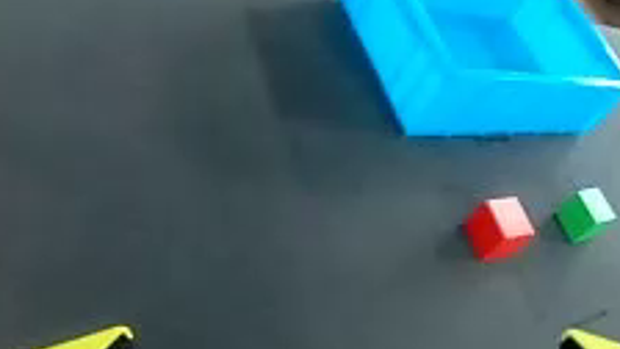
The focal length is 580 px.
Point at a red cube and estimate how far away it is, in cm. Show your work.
Pixel: (499, 228)
Opposite edges: (468, 243), (527, 213)
Size in pixels = sqrt((527 - 468)^2 + (243 - 213)^2) = 66 px
True size: about 4.4 cm
Distance = focal length * true size / size in pixels = 580 * 4.4 / 66 = 38.7 cm
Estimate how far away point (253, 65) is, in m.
0.403
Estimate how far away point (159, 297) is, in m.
0.259
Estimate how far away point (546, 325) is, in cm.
34.9
